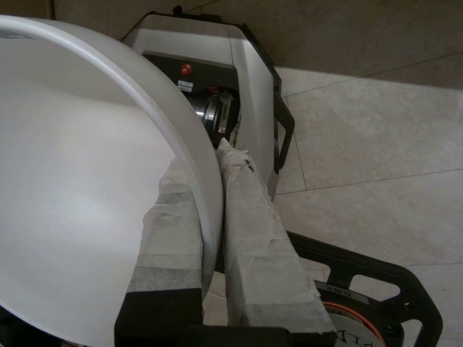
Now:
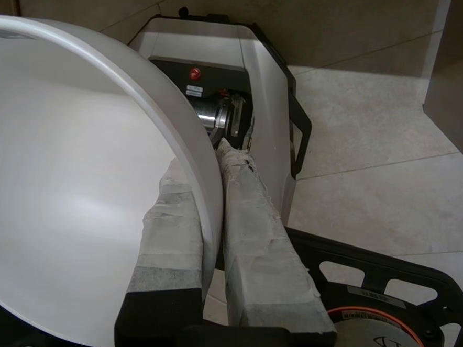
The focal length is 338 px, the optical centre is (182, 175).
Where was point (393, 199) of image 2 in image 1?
[426, 209]
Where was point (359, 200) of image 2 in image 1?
[391, 209]
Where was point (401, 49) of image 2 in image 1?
[446, 61]
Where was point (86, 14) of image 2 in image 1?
[124, 14]
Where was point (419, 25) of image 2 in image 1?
out of view
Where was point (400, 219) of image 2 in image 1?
[431, 228]
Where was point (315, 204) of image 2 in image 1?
[346, 211]
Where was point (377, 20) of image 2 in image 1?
[424, 32]
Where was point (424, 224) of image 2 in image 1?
[455, 234]
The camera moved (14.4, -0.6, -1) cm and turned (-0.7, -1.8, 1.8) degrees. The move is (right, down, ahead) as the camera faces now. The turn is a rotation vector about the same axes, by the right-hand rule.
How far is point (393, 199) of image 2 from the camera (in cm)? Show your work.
Match in image 1: (426, 209)
Lens distortion: small
Corrected for the turn = (426, 209) rotated by (0.7, 1.8, -1.8) degrees = (443, 198)
Parallax in x = 443 - 393 = 50 px
Pixels from centre = 443 - 182 = 261 px
Depth = (focal length * move right - pixels from centre * move ahead) / parallax = (338 * 14.4 - 261 * (-1)) / 50 = (4867.2 - (-261)) / 50 = 5128.2 / 50 = 102.6 cm
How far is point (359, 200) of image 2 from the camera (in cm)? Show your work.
Match in image 1: (391, 209)
Lens distortion: small
Corrected for the turn = (391, 209) rotated by (0.7, 1.8, -1.8) degrees = (407, 199)
Parallax in x = 407 - 359 = 48 px
Pixels from centre = 407 - 182 = 225 px
Depth = (focal length * move right - pixels from centre * move ahead) / parallax = (338 * 14.4 - 225 * (-1)) / 48 = (4867.2 - (-225)) / 48 = 5092.2 / 48 = 106.1 cm
